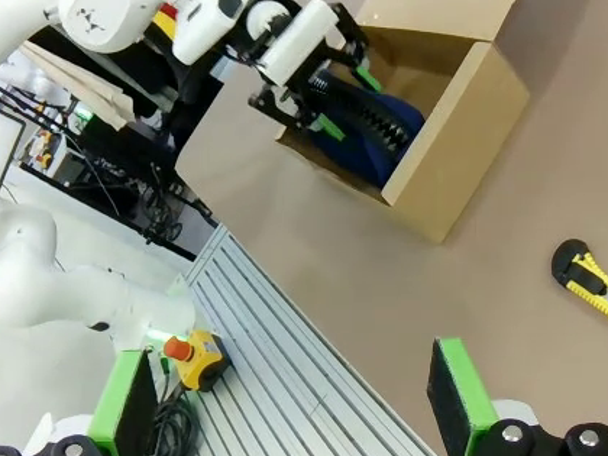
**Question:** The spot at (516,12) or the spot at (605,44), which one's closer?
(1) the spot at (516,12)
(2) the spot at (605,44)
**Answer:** 2

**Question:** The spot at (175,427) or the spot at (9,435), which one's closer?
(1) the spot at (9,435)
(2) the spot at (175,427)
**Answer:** 2

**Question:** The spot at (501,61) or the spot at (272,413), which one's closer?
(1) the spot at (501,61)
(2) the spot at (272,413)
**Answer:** 1

